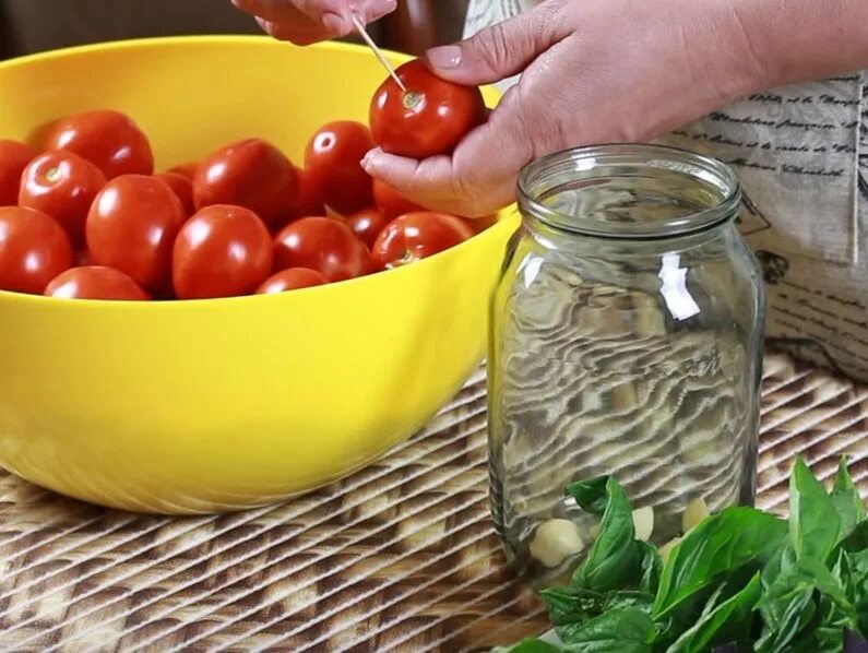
1. Guess how far the glass jar near (622, 348) is from the lens. Tell me briefly.
Approximately 0.784 m.
2. i need the depth for the jar rim near (635, 158)
Tell me briefly.
Looks like 0.782 m.
3. Give an estimate of the distance between the jar rim near (635, 158) and the red tomato near (424, 113). Tell me briefly.
That's roughly 0.089 m.
4. how about the red tomato near (424, 113), is it farther than 0.5 m from the camera
Write 1 for yes and 0 for no.
1
5. Give an estimate of the distance between the peeled garlic clove near (556, 542) and the jar neck near (628, 194). Tell me briefly.
They're about 0.142 m apart.
6. the jar neck further than 0.41 m from cam
Write 1 for yes and 0 for no.
1
7. Guess how far the peeled garlic clove near (556, 542) is from the lens. Tell me briefly.
The camera is 0.783 m from the peeled garlic clove near (556, 542).
